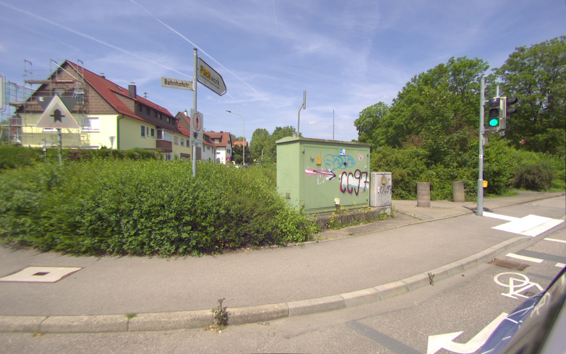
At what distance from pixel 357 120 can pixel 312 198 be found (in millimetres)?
64803

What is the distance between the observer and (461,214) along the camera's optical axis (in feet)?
29.8

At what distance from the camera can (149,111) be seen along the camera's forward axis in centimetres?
3625

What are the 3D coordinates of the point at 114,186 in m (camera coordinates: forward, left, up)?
(4.63, 2.61, -0.20)

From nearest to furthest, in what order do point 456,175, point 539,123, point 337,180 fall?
point 337,180 < point 456,175 < point 539,123

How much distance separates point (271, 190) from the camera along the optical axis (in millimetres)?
6760

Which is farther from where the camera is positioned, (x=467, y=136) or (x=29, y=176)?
(x=467, y=136)

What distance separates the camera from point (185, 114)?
196 feet

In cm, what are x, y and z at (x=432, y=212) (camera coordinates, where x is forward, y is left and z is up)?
(947, -495, -120)

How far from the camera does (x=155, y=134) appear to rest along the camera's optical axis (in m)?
37.5

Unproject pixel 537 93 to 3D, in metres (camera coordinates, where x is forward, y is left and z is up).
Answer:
(29.26, -25.87, 7.69)

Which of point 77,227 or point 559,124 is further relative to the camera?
point 559,124

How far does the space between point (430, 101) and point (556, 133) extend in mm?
21812

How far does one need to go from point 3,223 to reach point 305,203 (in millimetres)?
5549

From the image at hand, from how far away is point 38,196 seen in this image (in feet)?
15.2

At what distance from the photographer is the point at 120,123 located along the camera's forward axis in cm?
2967

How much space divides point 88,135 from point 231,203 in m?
30.4

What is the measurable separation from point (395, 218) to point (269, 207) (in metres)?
4.88

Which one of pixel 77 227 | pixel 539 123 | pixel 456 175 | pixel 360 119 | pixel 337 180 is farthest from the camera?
pixel 360 119

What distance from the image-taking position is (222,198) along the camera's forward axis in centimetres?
494

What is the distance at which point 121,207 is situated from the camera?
4.40 m

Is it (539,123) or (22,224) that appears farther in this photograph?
(539,123)

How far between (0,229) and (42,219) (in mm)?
628
